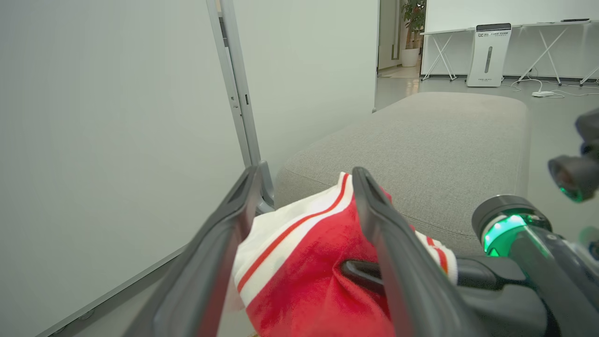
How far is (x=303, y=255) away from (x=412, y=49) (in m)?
4.641

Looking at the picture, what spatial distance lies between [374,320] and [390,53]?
4.545 meters

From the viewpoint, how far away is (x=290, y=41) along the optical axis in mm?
878

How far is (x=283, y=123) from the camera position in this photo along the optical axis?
94.9 cm

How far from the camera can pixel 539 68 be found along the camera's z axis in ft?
7.482

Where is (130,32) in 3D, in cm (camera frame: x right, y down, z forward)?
(-40.1, -30.8, 52.4)

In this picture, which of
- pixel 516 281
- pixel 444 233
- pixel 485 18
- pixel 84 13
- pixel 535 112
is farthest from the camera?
pixel 485 18

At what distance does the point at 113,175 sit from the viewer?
567 millimetres

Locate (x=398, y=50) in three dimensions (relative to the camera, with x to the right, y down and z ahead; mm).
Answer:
(1748, -1965, 3996)

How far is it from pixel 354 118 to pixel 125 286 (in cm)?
124.2

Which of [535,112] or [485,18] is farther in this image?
[485,18]

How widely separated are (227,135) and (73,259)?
1.705 ft

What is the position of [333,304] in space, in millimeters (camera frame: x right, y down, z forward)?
(17, 69, 109)

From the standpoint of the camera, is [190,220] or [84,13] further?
[190,220]

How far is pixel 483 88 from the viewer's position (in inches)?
95.86

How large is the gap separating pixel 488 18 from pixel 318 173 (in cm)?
319.3

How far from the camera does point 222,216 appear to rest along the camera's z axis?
0.247 ft

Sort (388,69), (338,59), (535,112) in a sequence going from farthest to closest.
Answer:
(388,69) → (535,112) → (338,59)

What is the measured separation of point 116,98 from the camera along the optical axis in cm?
53.8

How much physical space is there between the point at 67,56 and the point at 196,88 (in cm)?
28.8

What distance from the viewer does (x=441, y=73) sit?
117.79 inches

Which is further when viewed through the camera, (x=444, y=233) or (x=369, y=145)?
(x=369, y=145)

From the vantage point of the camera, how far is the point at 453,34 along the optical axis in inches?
106.27
